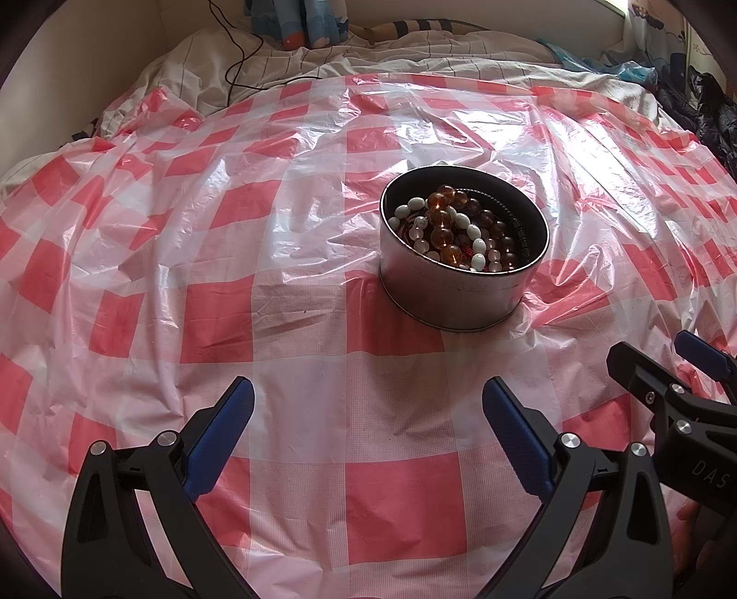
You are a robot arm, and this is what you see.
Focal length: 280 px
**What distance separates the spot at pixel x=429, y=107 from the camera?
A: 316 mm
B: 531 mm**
A

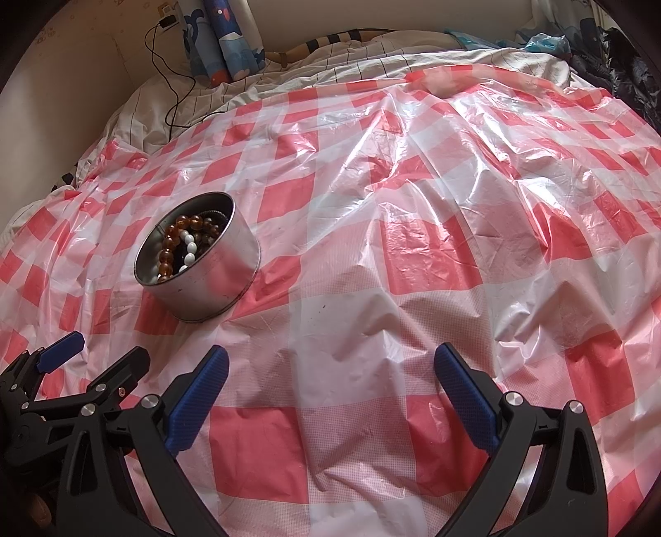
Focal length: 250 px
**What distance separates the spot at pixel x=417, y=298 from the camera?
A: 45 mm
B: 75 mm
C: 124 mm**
C

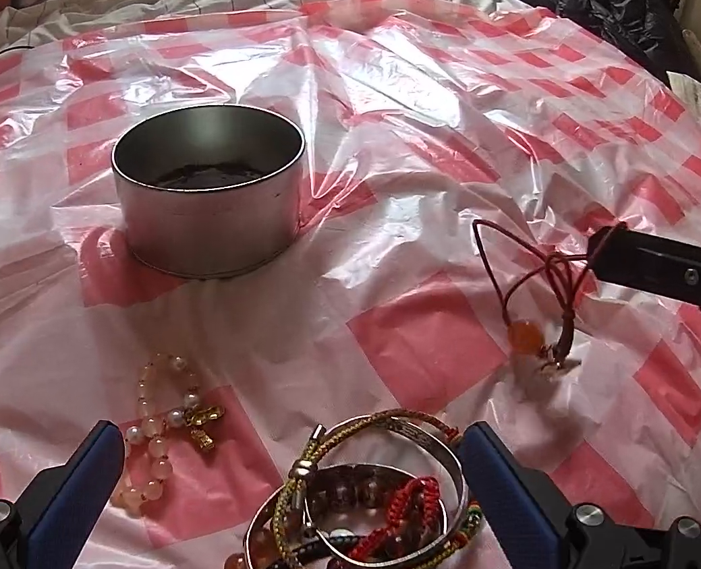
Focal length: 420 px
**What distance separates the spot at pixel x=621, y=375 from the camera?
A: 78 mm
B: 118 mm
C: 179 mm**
C

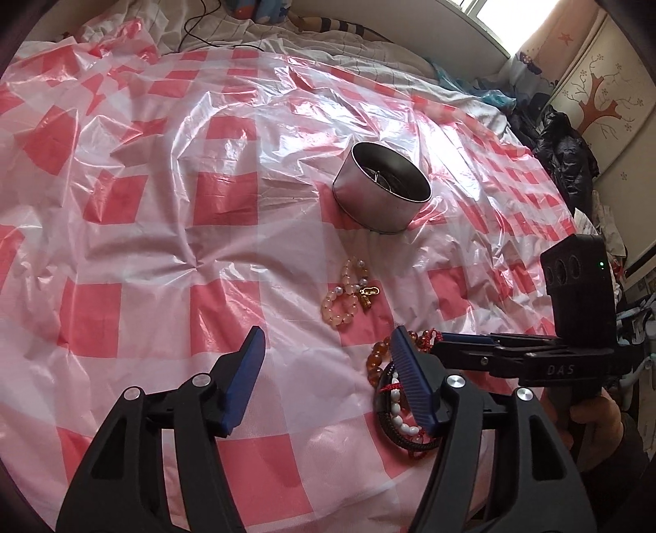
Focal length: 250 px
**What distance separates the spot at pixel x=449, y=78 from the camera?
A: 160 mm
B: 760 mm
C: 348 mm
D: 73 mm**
B

